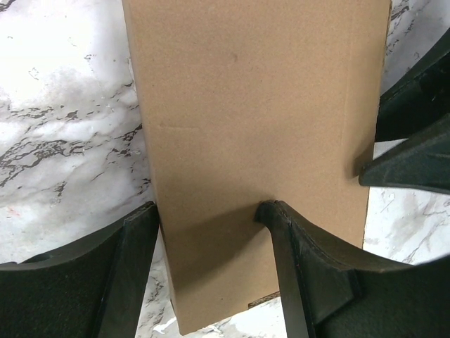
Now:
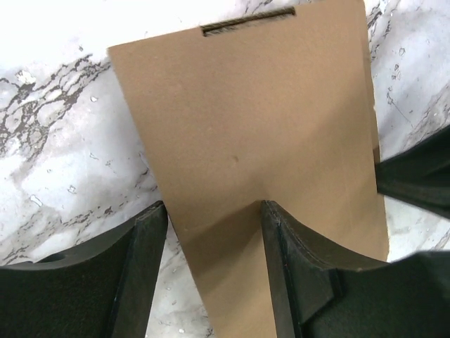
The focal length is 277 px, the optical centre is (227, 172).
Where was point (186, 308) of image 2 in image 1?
hidden
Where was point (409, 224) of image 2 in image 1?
[379, 237]
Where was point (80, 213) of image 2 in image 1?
[36, 106]
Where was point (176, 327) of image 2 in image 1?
hidden
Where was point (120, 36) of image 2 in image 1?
out of view
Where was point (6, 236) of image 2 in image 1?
out of view
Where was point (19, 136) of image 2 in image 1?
out of view
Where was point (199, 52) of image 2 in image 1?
out of view
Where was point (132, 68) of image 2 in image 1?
out of view
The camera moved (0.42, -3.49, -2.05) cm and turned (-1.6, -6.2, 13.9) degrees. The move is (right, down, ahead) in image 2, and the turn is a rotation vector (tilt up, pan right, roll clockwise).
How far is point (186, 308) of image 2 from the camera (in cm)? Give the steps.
Match in image 1: hidden, so can't triangulate
Depth: about 18.4 cm
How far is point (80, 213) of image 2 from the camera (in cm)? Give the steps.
Match in image 1: (36, 106)
Lens distortion: small
With the camera's turn undone = (36, 106) rotated by (1.6, 6.2, -13.9) degrees = (66, 144)
Disparity in y = 144 - 213 = -69 px
Pixels from centre = 144 - 172 = -28 px
Depth = (focal length * move down - pixels from centre * move ahead) / disparity = (277 * (-3.49) - (-28) * (-2.05)) / (-69) = (-966.73 - 57.4) / (-69) = -1024.13 / (-69) = 14.8 cm
